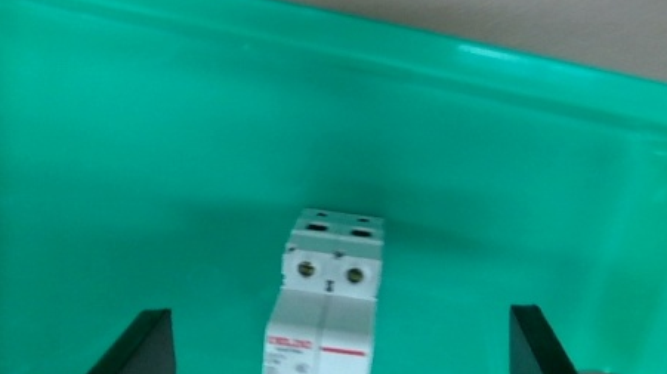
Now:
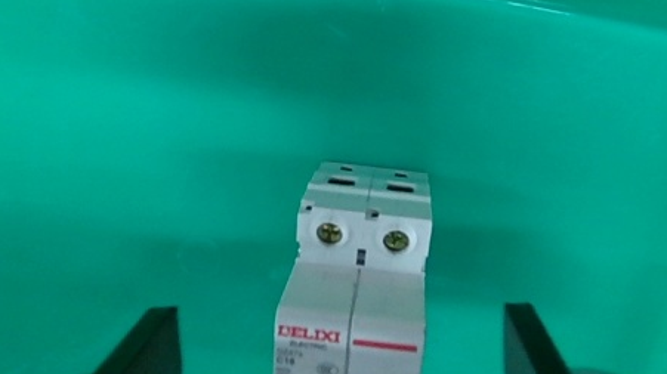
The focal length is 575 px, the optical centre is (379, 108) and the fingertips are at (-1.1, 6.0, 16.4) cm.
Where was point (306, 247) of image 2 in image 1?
[289, 278]
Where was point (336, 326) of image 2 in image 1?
[309, 336]
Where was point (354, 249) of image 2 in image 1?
[324, 280]
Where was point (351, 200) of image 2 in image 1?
[323, 243]
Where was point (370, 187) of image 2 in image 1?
[338, 232]
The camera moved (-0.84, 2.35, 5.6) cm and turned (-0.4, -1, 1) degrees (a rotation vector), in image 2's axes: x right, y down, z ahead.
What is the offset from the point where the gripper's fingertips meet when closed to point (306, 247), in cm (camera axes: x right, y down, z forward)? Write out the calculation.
In image 1: (289, 278)
Lens distortion: small
With the camera's turn undone = (289, 278) rotated by (0.4, 1, -1) degrees = (302, 275)
Shift in y = 275 - 247 = 28 px
Pixels from centre = 275 - 108 = 167 px
Depth = (focal length · move down - pixels from centre · move ahead) / shift = (575 · 2.35 - 167 · 5.6) / 28 = (1351.25 - 935.2) / 28 = 416.05 / 28 = 14.9 cm
Right of the camera = (x - centre x) · depth / focal length = (306 - 379) · 14.9 / 575 = -1.9 cm
Down from the camera = (y - centre y) · depth / focal length = (247 - 108) · 14.9 / 575 = 3.6 cm
Offset = (right, down, depth) - fingertips = (-1.9, 3.6, 14.9) - (-1.1, 6.0, 16.4) = (-0.8, -2.4, -1.5) cm
Would closing now pinch that exact spot? no
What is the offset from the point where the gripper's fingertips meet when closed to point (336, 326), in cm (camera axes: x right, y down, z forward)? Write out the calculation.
In image 1: (309, 336)
Lens distortion: small
With the camera's turn undone = (309, 336) rotated by (0.4, 1, -1) degrees = (323, 332)
Shift in x = 323 - 336 = -13 px
Pixels from centre = 323 - 379 = -56 px
Depth = (focal length · move right - pixels from centre · move ahead) / shift = (575 · (-0.84) - (-56) · 5.6) / (-13) = (-483 - (-313.6)) / (-13) = -169.4 / (-13) = 13.0 cm
Right of the camera = (x - centre x) · depth / focal length = (336 - 379) · 13.0 / 575 = -1.0 cm
Down from the camera = (y - centre y) · depth / focal length = (326 - 108) · 13.0 / 575 = 4.9 cm
Offset = (right, down, depth) - fingertips = (-1.0, 4.9, 13.0) - (-1.1, 6.0, 16.4) = (0.1, -1.1, -3.4) cm
Would closing now pinch that exact spot? maybe
